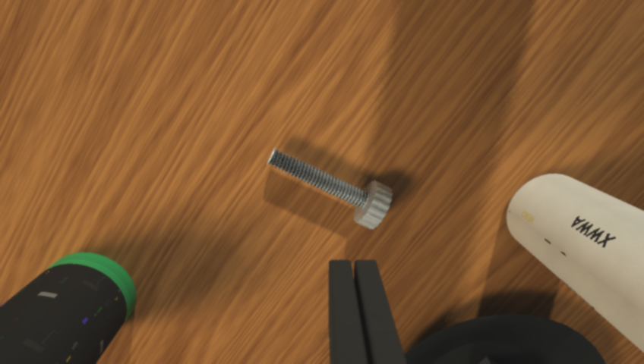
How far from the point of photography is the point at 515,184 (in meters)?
0.253

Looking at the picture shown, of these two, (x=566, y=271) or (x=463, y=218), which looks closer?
(x=566, y=271)

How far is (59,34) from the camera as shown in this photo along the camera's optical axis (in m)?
0.216

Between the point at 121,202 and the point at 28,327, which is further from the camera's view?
the point at 121,202

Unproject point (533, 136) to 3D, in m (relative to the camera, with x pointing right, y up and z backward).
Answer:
(0.134, 0.029, -0.243)

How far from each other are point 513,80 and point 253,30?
158 mm

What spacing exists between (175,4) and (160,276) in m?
0.175

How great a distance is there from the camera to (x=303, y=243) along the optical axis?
0.261 meters

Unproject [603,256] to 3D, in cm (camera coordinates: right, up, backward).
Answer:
(12.8, -3.4, -17.4)

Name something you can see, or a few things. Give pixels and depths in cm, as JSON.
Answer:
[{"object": "can", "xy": [585, 245], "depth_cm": 18.5}, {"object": "bolt", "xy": [366, 200], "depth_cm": 23.2}]

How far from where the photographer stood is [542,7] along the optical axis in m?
0.220

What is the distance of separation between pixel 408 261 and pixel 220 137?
15.2 centimetres

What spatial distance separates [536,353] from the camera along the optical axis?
0.290 meters

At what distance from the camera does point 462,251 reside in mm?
267

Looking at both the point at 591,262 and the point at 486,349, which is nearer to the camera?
the point at 591,262

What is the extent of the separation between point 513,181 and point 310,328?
176 millimetres

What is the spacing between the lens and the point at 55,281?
8.84 inches

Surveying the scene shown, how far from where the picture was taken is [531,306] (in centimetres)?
28.3
